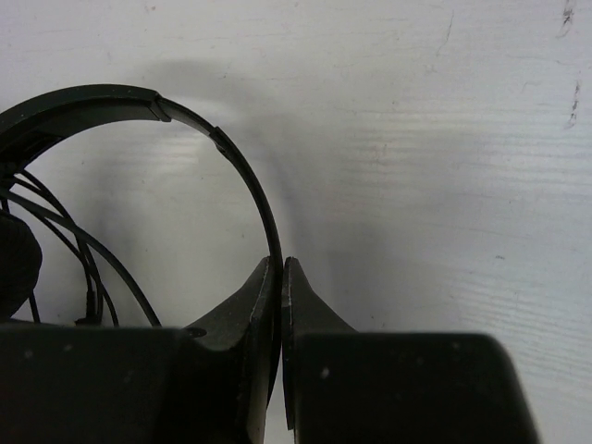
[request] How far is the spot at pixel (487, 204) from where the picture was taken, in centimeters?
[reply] ~14.2 cm
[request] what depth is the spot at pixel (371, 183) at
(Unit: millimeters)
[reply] ~157 mm
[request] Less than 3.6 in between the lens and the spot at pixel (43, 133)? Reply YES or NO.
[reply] NO
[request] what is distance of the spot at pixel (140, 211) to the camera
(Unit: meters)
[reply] ~0.203 m
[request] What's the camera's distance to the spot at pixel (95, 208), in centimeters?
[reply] ~21.5 cm
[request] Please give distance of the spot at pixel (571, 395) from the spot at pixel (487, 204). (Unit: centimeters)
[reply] ~8.2 cm
